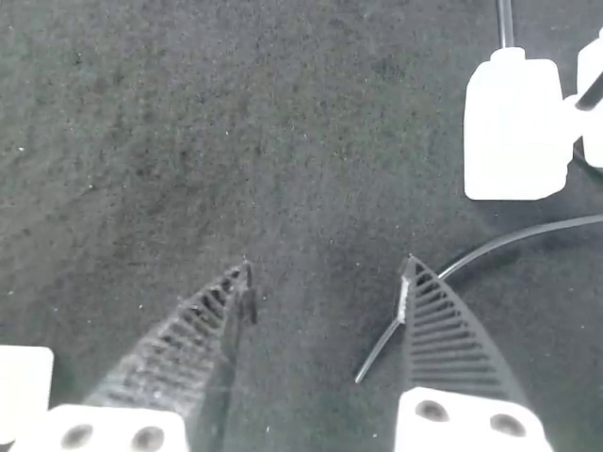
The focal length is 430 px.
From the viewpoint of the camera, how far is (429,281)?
0.117 meters

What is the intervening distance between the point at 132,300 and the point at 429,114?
0.137m

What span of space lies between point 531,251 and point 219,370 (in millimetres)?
127

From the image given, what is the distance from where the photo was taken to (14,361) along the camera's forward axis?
16.2 cm

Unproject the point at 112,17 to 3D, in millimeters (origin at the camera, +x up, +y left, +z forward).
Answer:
(86, 78, 183)

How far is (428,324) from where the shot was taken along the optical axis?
0.338 ft

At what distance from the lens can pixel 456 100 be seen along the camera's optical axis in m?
0.171

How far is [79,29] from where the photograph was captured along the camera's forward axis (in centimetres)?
18.2

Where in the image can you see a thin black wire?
(490,247)

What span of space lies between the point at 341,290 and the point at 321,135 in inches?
2.44

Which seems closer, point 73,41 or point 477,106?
point 477,106

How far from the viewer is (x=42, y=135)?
176 millimetres

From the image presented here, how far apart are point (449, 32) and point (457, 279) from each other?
100mm

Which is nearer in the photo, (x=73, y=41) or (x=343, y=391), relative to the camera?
(x=343, y=391)

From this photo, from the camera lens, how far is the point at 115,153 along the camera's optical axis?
0.570 feet

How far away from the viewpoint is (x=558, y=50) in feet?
0.565

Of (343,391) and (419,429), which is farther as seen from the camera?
(343,391)

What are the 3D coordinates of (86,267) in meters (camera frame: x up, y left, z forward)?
(-0.019, 0.082, 0.168)
